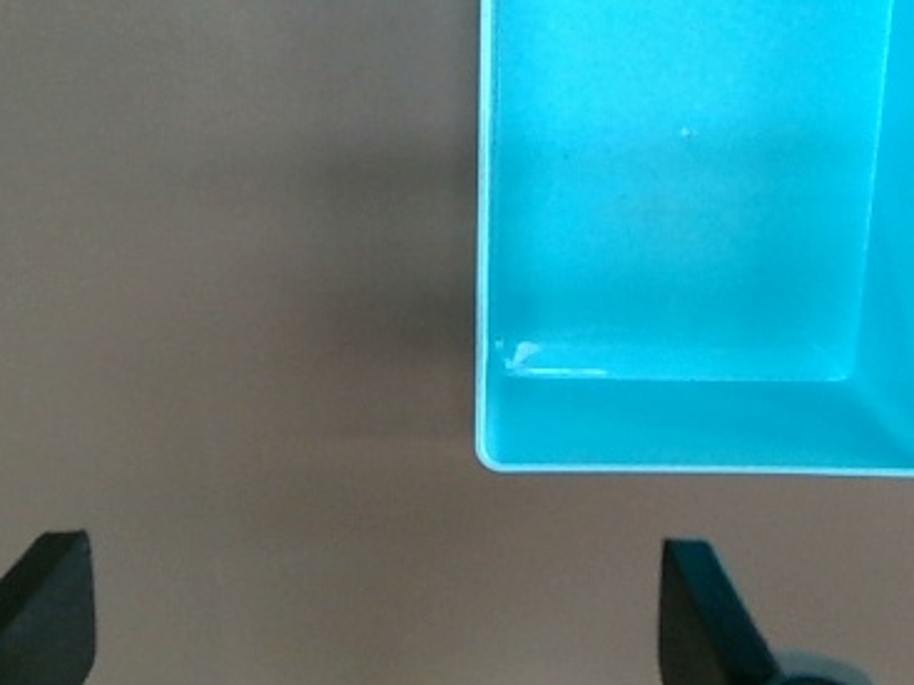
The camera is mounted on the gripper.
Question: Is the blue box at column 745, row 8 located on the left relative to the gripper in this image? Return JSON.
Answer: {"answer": false}

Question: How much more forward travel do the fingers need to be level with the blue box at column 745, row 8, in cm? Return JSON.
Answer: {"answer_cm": 38.4}

